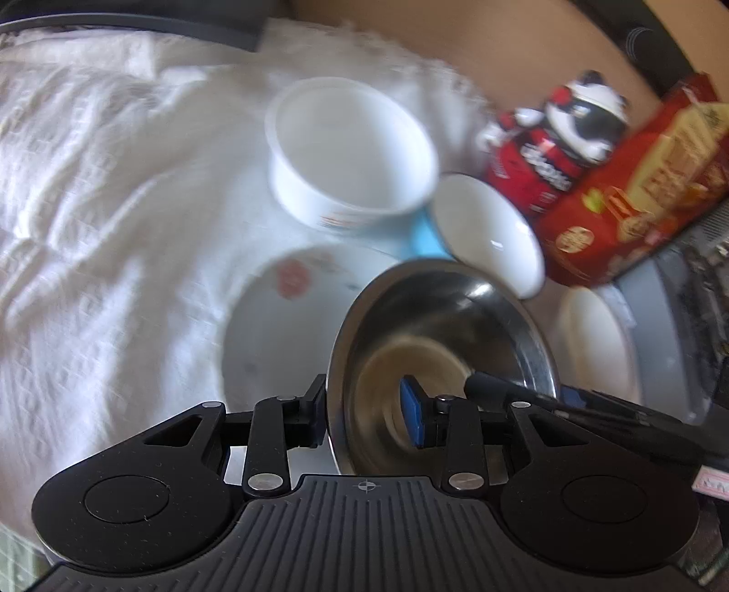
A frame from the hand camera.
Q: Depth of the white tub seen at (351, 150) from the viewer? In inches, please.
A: 12.7 inches
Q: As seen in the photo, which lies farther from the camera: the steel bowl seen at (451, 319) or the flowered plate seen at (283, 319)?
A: the flowered plate
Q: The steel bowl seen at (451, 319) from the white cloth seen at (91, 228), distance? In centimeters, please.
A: 26.4 centimeters
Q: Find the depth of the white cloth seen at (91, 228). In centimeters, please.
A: 18.9 centimeters
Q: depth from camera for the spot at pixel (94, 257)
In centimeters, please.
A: 18.9 centimeters
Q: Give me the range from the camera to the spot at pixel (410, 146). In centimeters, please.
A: 28.9 centimeters
